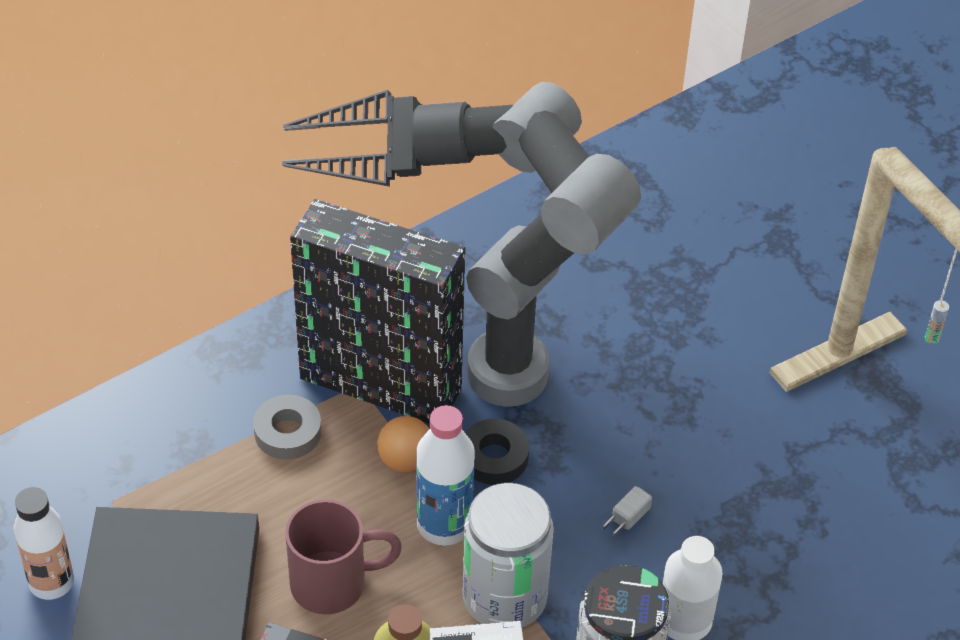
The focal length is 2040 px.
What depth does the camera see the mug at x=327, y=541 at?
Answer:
1.99 metres
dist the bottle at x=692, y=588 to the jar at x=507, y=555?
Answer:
0.18 metres
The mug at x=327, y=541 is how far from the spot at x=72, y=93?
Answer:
1.75 metres
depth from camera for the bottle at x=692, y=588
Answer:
1.89 metres
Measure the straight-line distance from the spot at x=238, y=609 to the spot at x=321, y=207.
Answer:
0.40 metres
